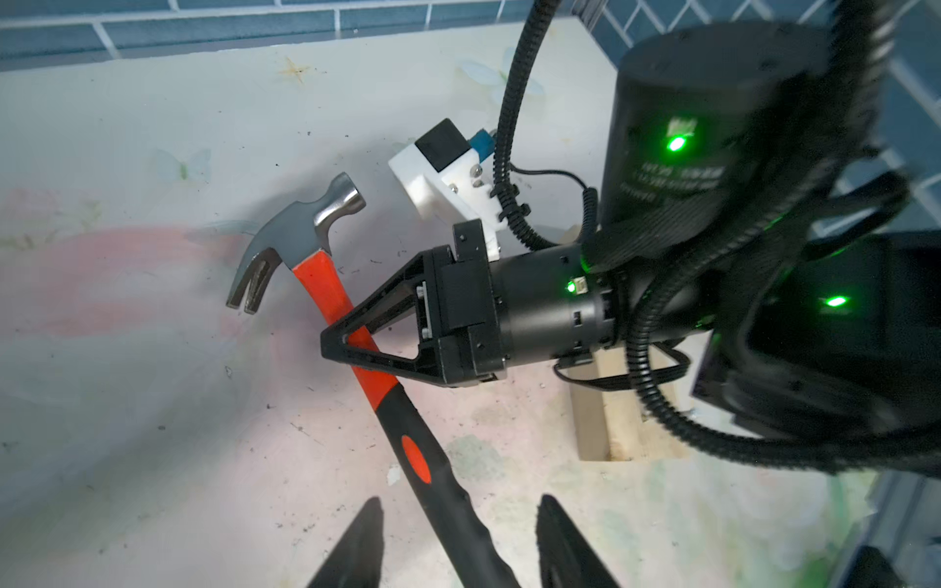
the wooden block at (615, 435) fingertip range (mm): 211
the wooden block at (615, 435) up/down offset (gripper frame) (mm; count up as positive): -110
